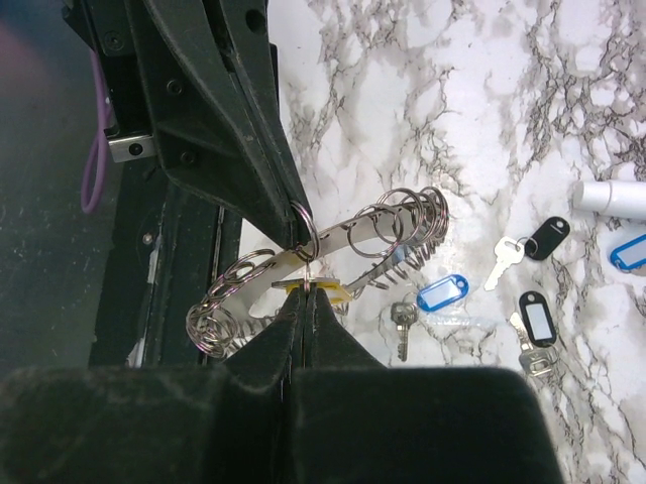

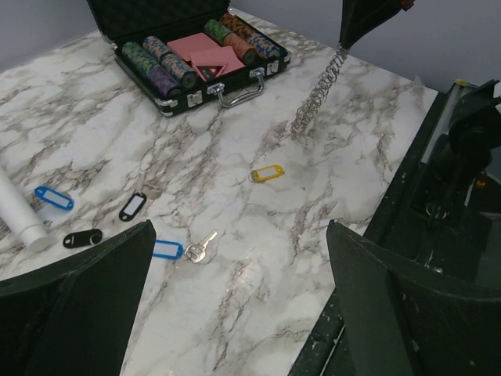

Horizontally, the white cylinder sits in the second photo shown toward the left.
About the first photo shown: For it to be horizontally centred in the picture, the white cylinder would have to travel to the left.
